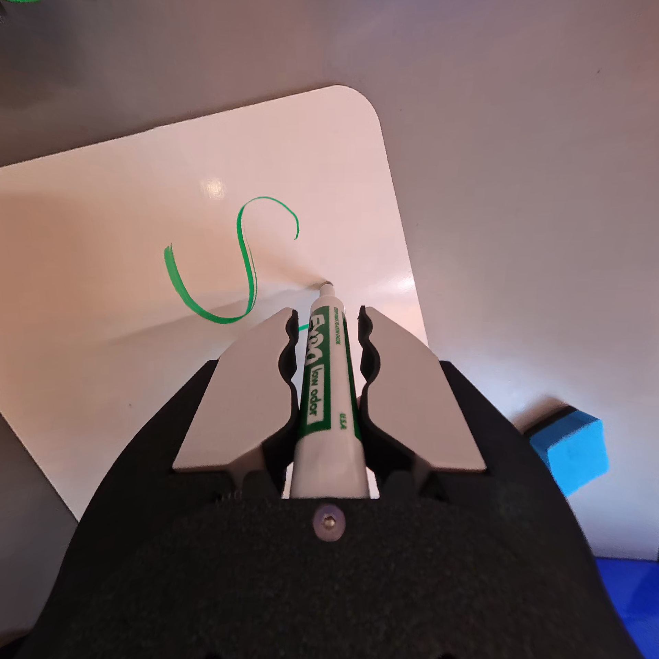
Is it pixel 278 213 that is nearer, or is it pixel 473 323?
pixel 278 213

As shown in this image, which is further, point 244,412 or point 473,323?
point 473,323

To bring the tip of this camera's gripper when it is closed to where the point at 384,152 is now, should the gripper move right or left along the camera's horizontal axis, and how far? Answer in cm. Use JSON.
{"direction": "right", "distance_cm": 3.1}

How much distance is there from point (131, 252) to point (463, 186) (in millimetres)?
187

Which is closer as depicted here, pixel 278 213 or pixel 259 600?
pixel 259 600

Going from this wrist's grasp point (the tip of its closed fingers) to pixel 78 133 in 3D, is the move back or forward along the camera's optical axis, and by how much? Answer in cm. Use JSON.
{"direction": "back", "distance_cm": 2.0}

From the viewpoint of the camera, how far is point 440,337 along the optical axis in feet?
0.600

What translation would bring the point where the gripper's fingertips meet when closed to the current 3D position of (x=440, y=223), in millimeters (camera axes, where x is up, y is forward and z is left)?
(56, 23, -68)

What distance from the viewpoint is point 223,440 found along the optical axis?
6.8 cm

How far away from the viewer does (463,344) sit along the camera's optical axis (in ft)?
0.615

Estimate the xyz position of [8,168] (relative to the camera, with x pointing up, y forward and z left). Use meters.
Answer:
(0.071, 0.121, 0.141)

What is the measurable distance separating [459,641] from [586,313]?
24.3 cm

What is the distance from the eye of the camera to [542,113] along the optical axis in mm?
165

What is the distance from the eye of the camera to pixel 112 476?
6.0 centimetres

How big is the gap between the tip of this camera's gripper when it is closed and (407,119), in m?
0.115

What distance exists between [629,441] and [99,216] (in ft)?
1.362

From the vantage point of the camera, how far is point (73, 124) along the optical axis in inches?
4.87

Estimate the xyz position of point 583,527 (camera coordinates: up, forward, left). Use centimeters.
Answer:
(-18.1, 25.2, -23.2)

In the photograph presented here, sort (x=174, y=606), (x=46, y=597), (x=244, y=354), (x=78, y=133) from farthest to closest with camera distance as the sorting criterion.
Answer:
(x=46, y=597) > (x=78, y=133) > (x=244, y=354) > (x=174, y=606)

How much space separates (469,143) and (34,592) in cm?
36.6

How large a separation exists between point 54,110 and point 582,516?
456 millimetres

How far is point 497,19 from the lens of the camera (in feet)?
0.490

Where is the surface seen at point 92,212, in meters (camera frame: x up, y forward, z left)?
(0.055, 0.131, 0.112)

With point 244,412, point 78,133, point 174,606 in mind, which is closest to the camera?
point 174,606

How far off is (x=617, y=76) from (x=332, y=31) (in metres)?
0.178

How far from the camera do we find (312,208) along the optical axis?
15.0 centimetres

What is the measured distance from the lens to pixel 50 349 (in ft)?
0.456
